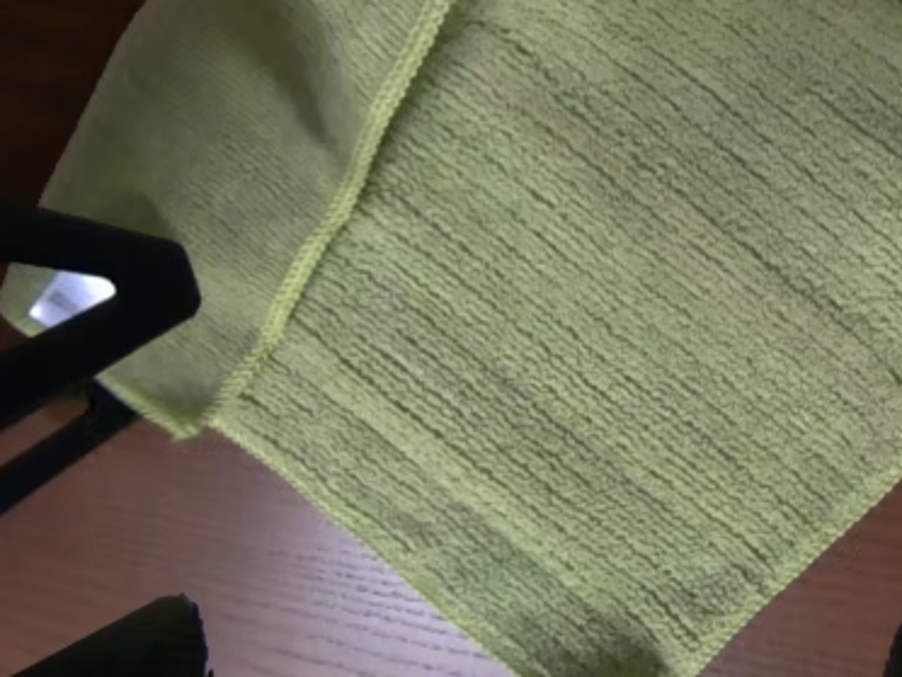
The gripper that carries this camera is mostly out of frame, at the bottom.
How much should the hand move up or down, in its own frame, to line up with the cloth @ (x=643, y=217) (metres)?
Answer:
0.027 metres up.
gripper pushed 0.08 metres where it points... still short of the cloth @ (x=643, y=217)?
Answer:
yes
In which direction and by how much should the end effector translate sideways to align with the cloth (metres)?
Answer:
0.024 metres right.
